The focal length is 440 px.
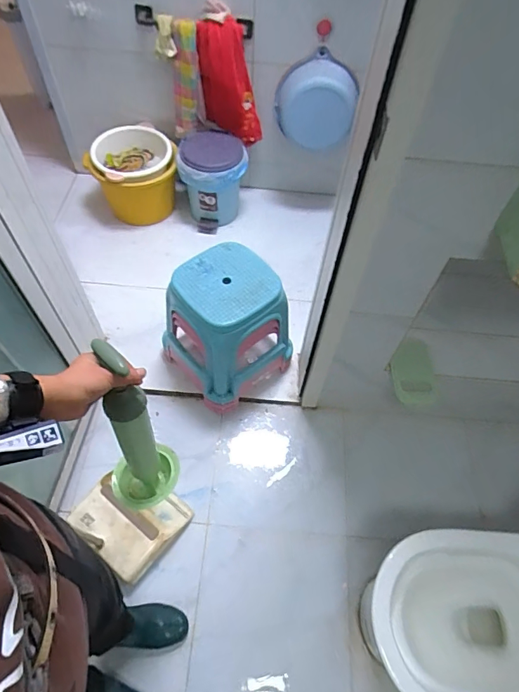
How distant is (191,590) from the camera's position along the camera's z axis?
1.165m

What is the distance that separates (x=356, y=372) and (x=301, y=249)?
0.647 metres

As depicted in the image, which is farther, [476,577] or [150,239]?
[150,239]

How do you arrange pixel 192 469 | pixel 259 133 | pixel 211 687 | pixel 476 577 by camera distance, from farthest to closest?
pixel 259 133 > pixel 192 469 > pixel 211 687 > pixel 476 577

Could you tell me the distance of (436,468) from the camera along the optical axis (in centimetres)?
136.8

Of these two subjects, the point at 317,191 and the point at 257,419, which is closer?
the point at 257,419

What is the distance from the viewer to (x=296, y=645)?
43.82 inches

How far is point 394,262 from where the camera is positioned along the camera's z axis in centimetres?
89.6

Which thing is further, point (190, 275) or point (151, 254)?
point (151, 254)

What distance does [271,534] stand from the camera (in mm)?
1242

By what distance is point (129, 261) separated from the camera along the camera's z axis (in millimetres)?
1708

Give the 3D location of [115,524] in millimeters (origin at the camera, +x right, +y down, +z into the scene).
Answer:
(-386, 480, 1172)

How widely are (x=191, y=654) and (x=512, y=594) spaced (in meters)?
0.773

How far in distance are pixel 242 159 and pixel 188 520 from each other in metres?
1.213

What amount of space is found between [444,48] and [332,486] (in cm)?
110.5

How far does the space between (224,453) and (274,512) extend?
23.0cm

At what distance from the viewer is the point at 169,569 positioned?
1190mm

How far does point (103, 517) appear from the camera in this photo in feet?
3.844

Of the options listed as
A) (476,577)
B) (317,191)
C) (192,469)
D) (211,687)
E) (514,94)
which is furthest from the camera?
(317,191)

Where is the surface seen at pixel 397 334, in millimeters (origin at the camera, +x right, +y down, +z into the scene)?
(341, -29, 1080)

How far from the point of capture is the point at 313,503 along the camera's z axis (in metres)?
1.285

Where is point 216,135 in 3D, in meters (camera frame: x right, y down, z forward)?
(-0.157, -0.772, 1.602)

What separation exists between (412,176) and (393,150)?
68 mm
